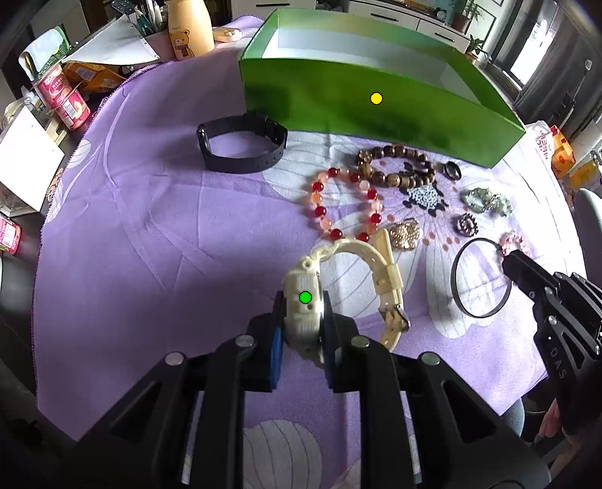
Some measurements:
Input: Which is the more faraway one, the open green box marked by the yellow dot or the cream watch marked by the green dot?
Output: Farther: the open green box
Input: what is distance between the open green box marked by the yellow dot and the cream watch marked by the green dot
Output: I get 15.4 centimetres.
